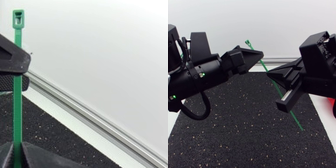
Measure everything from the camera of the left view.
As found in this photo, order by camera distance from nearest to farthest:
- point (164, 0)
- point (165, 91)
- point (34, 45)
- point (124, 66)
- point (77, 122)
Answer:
point (164, 0)
point (165, 91)
point (124, 66)
point (77, 122)
point (34, 45)

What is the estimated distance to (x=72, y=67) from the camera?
66.6cm

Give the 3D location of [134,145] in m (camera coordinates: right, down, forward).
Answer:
(0.158, 0.175, 0.558)

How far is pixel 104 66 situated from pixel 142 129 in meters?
0.222

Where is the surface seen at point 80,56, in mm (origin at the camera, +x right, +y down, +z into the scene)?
(-9, -89, 640)

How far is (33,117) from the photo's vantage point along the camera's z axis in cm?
54.6

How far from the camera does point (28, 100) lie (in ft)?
2.011

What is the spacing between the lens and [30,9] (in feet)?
2.263

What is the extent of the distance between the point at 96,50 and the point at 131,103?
19.2cm

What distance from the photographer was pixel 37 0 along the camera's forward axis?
0.665 meters

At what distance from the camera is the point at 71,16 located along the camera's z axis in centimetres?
61.6

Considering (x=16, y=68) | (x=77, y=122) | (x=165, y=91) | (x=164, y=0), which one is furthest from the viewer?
(x=77, y=122)

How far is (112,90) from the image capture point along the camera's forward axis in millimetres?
610

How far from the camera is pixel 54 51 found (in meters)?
0.686

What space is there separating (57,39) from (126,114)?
1.109 ft

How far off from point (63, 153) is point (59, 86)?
29.5 centimetres

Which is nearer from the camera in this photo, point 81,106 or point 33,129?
point 33,129

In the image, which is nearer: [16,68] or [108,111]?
[16,68]

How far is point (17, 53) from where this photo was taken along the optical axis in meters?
0.110

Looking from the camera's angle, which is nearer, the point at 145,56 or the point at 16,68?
the point at 16,68

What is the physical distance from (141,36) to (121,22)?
7.0 cm

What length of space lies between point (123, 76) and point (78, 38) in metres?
0.184

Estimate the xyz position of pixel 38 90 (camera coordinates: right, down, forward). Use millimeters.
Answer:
(-163, 22, 702)
